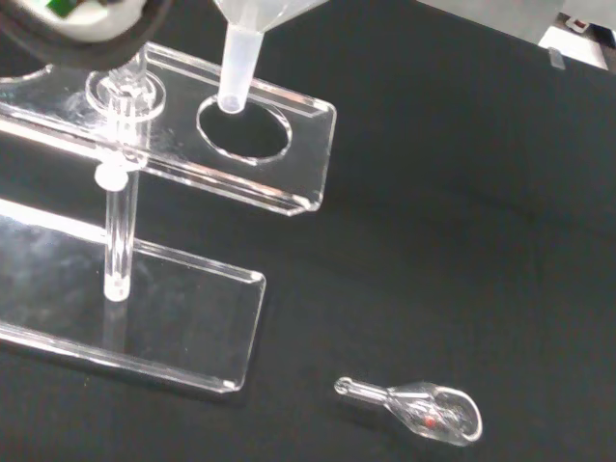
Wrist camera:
Checking: how far is the point at <474, 376> from my camera right now? Tell me briefly.
Its depth is about 45.9 cm.

For this image, is the camera closer to the point at <320, 341> or not, when compared with the point at <444, 184>? (Y/N)
Y.

Give the depth of the point at <516, 378> relative to the camera. Tell me briefly.
Depth: 46.9 cm.

How far away from the viewer does the point at <266, 214> sit? Tell me briefly.
Its depth is about 49.7 cm.

Camera-to-point at <94, 99> range? Tell me briefly.
26.7 cm, roughly.

The point at <516, 378> from the point at <474, 376>, distance? Tell me briefly.
They're about 3.7 cm apart.

